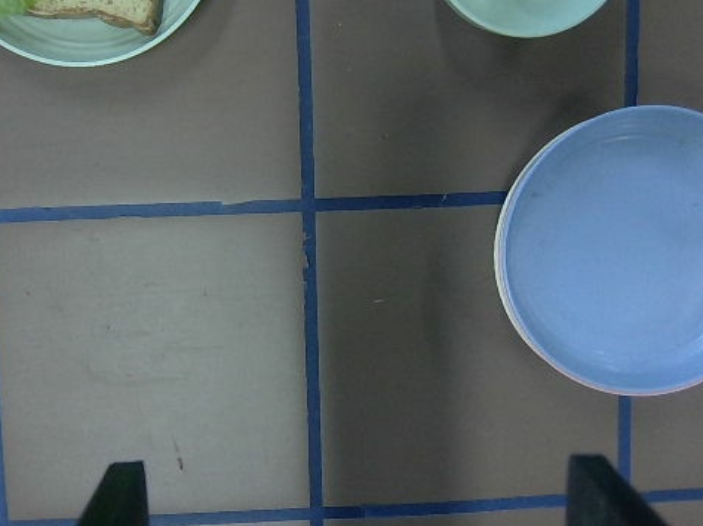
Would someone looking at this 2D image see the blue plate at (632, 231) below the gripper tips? No.
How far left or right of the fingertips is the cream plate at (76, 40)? Left 17.1 cm.
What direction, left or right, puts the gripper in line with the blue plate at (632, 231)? Right.
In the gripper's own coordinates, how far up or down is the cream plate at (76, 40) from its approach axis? Up 15.1 cm.
